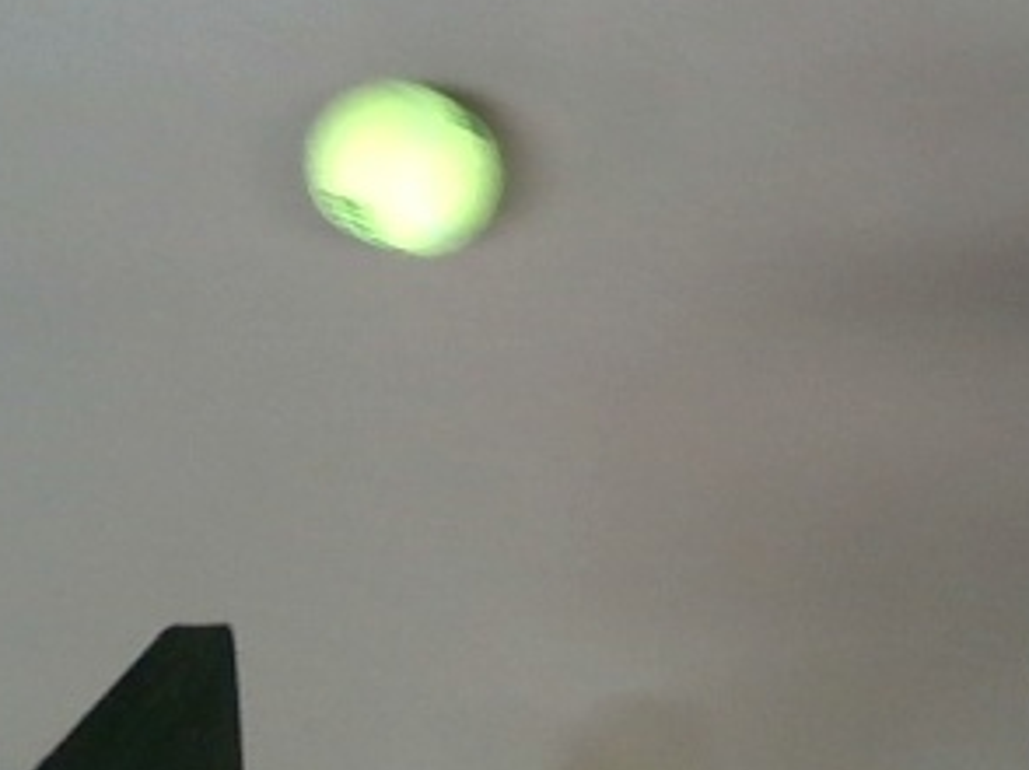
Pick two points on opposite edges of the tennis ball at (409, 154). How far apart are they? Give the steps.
Real size ~ 6.4 cm
Edges: (368, 238), (440, 94)
Size in the image = sqrt((440 - 368)**2 + (238 - 94)**2) = 161 px
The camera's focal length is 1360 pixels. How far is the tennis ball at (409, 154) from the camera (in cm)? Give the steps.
Depth = focal length * real size / size in the image = 1360 * 6.4 / 161 = 54.1 cm
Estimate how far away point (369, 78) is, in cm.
57.8
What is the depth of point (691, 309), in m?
0.600
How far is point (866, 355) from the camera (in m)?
0.606
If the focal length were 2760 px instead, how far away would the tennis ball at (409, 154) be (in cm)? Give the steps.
Depth = focal length * real size / size in the image = 2760 * 6.4 / 161 = 109.7 cm
